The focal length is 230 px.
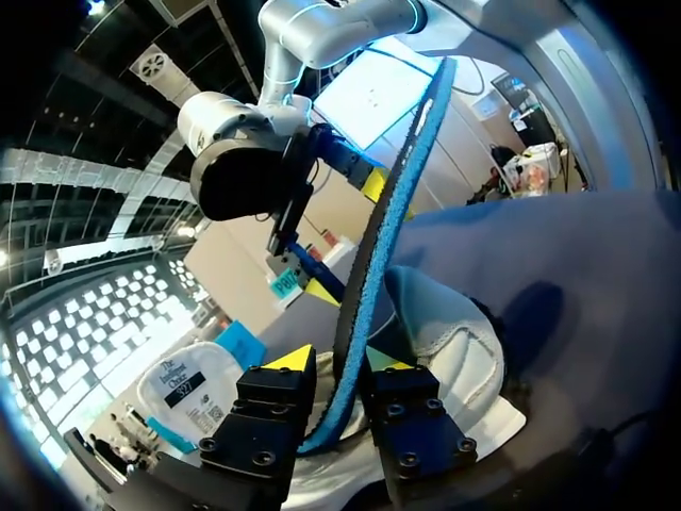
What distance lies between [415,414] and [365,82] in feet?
6.587

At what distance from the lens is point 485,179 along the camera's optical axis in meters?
2.092

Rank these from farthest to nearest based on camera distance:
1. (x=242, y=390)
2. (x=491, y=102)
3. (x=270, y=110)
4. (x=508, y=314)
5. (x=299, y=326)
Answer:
1. (x=491, y=102)
2. (x=299, y=326)
3. (x=270, y=110)
4. (x=508, y=314)
5. (x=242, y=390)

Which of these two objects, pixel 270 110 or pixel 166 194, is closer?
pixel 270 110

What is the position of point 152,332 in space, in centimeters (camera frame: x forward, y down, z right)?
(400.1, 181.2, -469.1)

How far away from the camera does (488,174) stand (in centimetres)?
207.4

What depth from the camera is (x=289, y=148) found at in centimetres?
16.4

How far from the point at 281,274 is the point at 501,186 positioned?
233.1 cm

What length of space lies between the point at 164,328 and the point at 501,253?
20.624ft

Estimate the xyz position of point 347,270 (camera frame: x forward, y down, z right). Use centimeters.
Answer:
(72.5, 3.3, 2.7)

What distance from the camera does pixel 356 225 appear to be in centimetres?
206.3

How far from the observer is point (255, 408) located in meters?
0.067

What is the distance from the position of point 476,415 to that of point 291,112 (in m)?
0.427

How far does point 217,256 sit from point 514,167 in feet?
10.829

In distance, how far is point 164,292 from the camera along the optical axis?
14.871ft

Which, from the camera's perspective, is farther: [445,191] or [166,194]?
[166,194]

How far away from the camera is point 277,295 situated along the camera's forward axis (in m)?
1.746

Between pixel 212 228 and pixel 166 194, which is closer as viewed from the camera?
pixel 212 228

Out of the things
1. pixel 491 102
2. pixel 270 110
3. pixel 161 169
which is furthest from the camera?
pixel 161 169

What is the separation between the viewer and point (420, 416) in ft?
0.197

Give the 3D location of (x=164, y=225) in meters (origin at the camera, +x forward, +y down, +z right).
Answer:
(4.984, -1.021, -5.015)

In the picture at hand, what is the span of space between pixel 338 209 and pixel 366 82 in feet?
3.876

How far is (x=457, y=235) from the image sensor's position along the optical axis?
0.348 metres
